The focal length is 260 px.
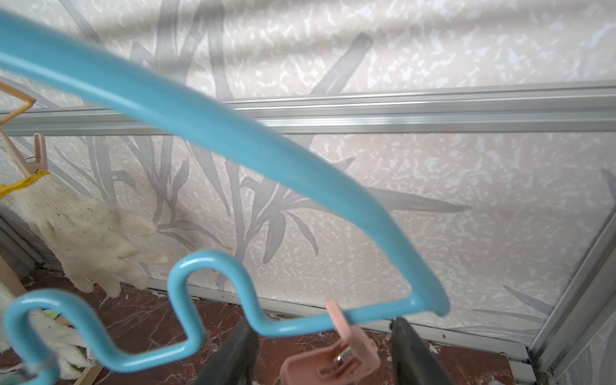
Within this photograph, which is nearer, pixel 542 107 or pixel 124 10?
pixel 542 107

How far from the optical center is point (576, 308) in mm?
334

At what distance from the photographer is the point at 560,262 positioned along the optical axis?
1.085 feet

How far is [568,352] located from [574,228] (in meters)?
0.20

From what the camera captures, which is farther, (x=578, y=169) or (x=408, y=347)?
(x=578, y=169)

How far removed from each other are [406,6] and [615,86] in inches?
7.23

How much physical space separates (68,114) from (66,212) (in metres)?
0.15

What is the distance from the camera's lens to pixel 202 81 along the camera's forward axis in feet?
1.08

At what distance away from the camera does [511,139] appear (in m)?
0.26

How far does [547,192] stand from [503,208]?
0.147 feet

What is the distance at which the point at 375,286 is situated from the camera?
0.47 m

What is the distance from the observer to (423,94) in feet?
0.83

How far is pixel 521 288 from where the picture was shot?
37.6cm

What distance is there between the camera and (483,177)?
0.30 m

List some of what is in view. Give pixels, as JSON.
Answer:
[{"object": "pink clip", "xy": [331, 363]}]

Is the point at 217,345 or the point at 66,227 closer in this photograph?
the point at 66,227

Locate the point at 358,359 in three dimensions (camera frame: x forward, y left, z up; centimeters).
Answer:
(9.1, -1.7, -5.2)

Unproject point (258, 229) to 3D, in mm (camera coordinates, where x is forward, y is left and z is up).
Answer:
(470, 86, -60)
